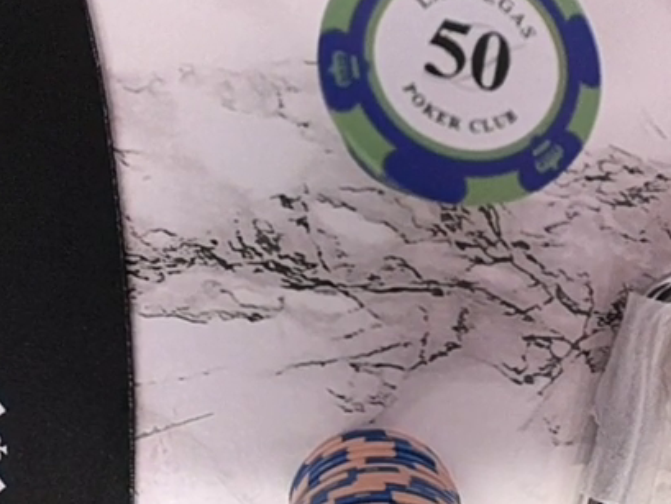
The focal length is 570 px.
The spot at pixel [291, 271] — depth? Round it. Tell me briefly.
Estimated at 12 cm.

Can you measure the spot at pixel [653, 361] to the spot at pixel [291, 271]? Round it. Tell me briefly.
I get 9 cm.

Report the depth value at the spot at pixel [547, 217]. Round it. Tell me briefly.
Looks like 13 cm.

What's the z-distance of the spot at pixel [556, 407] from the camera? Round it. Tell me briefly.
I'd say 13 cm.

